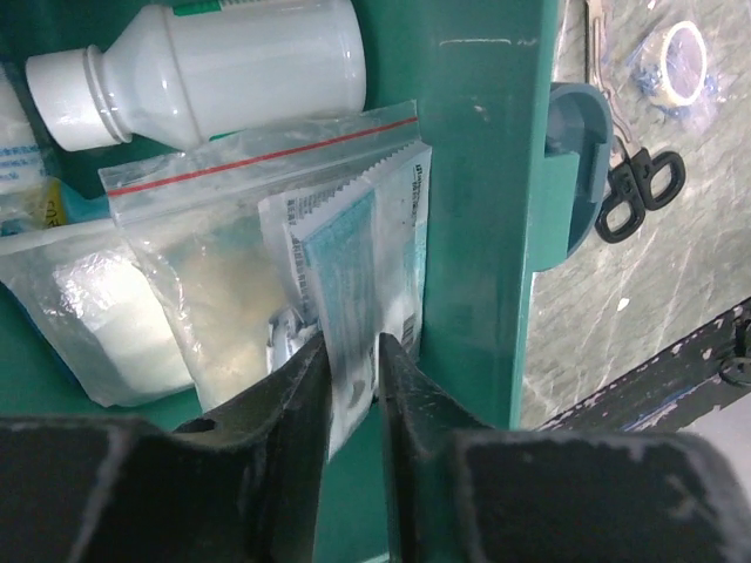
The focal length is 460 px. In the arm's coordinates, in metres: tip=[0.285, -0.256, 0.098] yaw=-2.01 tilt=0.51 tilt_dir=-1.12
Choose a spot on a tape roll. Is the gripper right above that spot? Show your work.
Tape roll: pixel (674, 53)
Where the gripper would land: (378, 342)
Offset right in the picture ≈ 0.173 m
Offset up in the picture ≈ 0.083 m
Picture right, in the arm's axes = (cos(yaw), sin(yaw)) = (cos(-2.01), sin(-2.01)) = (-0.425, -0.905)
Picture up, in the arm's axes = (-sin(yaw), cos(yaw)) = (0.905, -0.425)
Move = offset right × picture right + offset up × picture up = 0.173 × (-0.425, -0.905) + 0.083 × (0.905, -0.425) = (0.002, -0.192) m
Target = tip + move = (0.285, -0.256) + (0.002, -0.192) = (0.287, -0.448) m
Distance to move = √(0.002² + (-0.192)²) = 0.192 m
Lined up (within 0.02 m)? 0.192 ≥ 0.02, so no
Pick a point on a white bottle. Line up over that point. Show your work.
White bottle: pixel (200, 70)
Where the gripper would land: (378, 342)
Offset right in the picture ≈ -0.042 m
Offset up in the picture ≈ 0.080 m
Picture right, in the arm's axes = (cos(yaw), sin(yaw)) = (cos(-2.01), sin(-2.01)) = (-0.425, -0.905)
Picture up, in the arm's axes = (-sin(yaw), cos(yaw)) = (0.905, -0.425)
Move = offset right × picture right + offset up × picture up = -0.042 × (-0.425, -0.905) + 0.080 × (0.905, -0.425) = (0.090, 0.004) m
Target = tip + move = (0.285, -0.256) + (0.090, 0.004) = (0.375, -0.252) m
Distance to move = √(0.090² + 0.004²) = 0.090 m
Lined up to begin with (within 0.02 m)? 0.090 ≥ 0.02, so no
